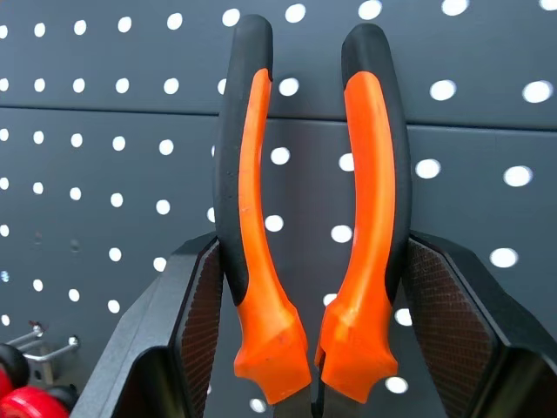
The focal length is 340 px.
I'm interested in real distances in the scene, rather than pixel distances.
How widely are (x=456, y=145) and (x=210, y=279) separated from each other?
0.084 metres

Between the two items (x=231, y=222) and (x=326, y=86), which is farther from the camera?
(x=326, y=86)

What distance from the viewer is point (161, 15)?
0.459ft

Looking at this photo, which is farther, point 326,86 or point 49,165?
point 49,165

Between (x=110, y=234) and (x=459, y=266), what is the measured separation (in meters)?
0.140

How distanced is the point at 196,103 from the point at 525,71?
0.111 m

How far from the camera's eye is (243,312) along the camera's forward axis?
0.271 feet

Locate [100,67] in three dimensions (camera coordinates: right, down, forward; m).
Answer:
(-0.078, -0.064, 0.153)

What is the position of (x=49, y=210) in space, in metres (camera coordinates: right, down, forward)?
(-0.110, 0.001, 0.167)

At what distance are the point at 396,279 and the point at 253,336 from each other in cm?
3.7

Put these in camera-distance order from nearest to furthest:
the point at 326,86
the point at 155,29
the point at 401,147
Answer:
the point at 401,147
the point at 326,86
the point at 155,29

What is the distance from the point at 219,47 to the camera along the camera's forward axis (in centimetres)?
13.2

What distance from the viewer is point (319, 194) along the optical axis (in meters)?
0.122

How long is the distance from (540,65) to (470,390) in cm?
9.3

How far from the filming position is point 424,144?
10.8cm

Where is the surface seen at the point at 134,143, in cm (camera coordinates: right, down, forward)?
(-6.0, -2.8, 14.8)

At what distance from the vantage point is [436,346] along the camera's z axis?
2.95 inches

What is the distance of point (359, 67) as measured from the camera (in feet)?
0.300

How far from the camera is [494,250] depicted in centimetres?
10.4

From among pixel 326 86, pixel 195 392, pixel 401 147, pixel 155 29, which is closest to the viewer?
pixel 195 392

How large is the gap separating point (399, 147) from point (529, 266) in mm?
57

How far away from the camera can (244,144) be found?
3.45 inches
